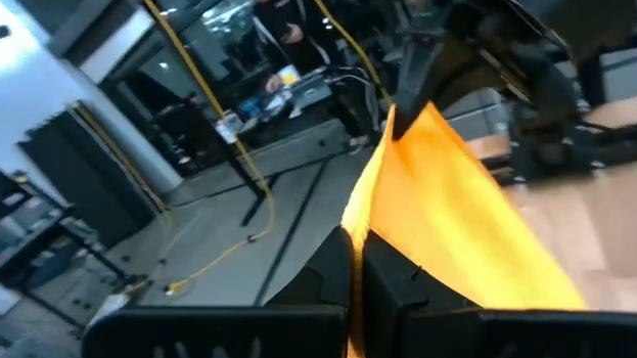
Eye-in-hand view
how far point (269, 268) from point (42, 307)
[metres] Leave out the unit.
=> 2.35
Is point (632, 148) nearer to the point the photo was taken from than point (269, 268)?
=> Yes.
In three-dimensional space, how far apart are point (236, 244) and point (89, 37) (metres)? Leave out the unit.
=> 3.31
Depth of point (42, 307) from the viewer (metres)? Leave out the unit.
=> 3.06
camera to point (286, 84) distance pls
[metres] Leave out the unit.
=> 2.25
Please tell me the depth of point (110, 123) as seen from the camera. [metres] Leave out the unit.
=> 4.63
